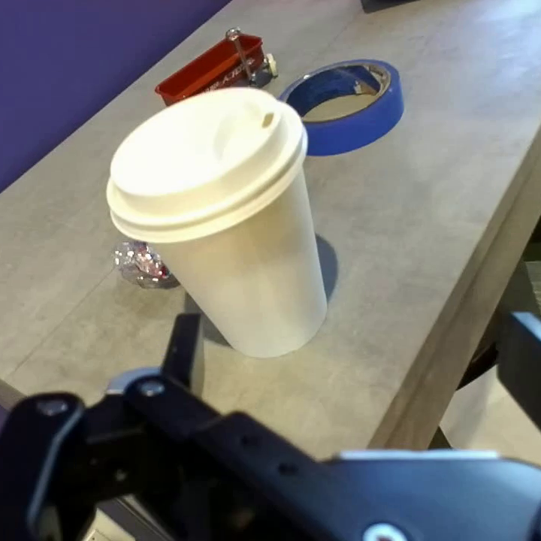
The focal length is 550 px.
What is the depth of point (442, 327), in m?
0.276
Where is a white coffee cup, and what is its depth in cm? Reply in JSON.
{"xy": [208, 200], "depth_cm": 20.5}
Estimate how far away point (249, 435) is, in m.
0.094
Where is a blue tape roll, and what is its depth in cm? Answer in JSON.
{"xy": [352, 77], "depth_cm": 44.2}
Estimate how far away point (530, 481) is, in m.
0.091
